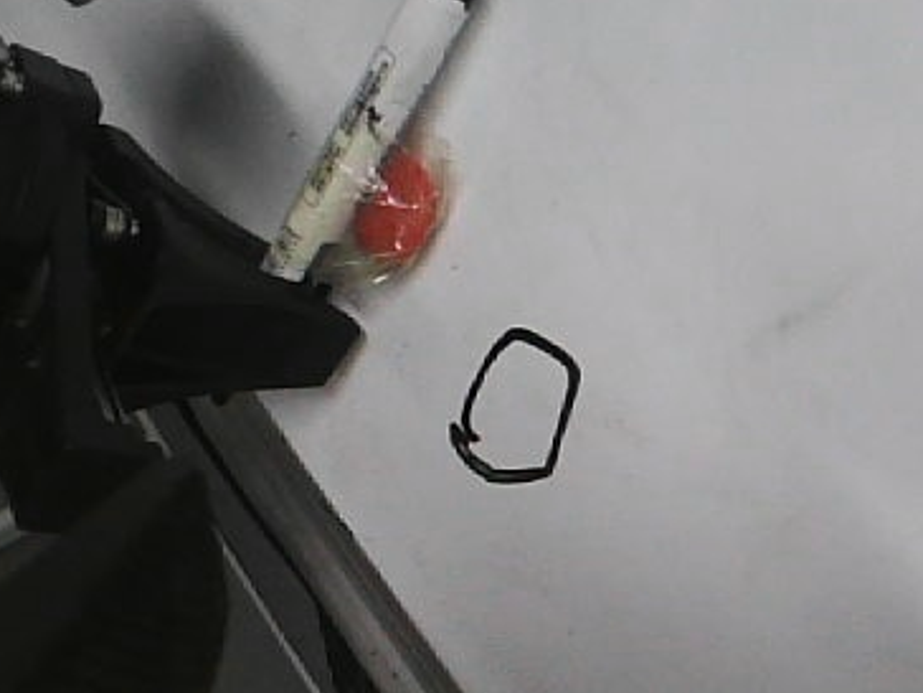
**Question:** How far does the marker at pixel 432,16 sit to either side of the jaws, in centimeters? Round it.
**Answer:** left 4 cm

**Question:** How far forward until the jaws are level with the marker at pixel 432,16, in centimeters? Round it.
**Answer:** 19 cm

